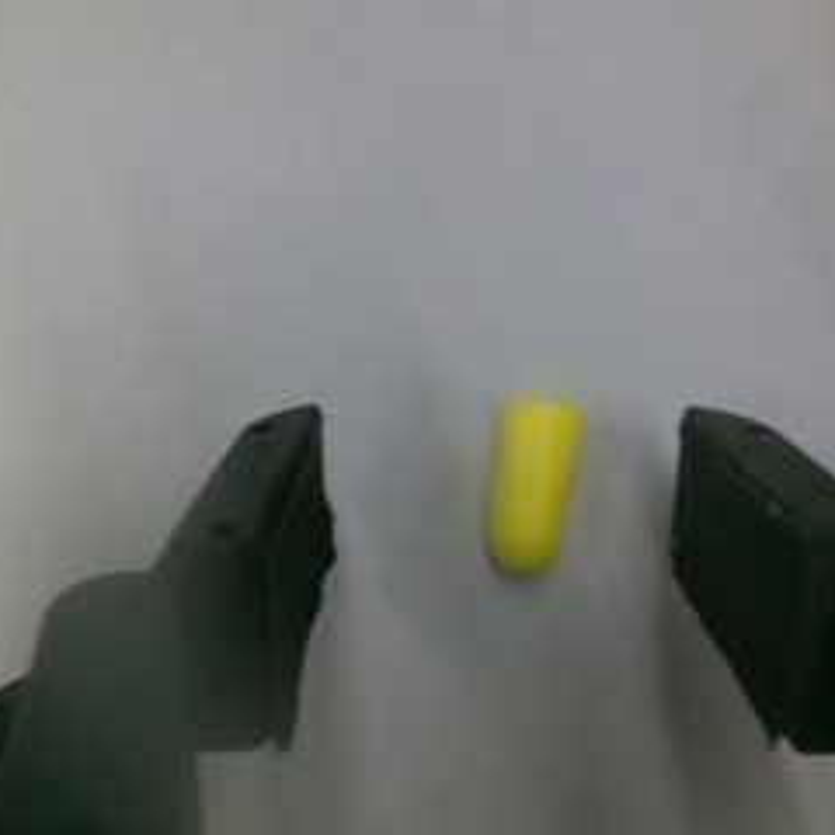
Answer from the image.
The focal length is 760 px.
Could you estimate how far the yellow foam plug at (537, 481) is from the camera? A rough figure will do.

Around 11 centimetres

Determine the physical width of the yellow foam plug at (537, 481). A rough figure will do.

Around 1 centimetre

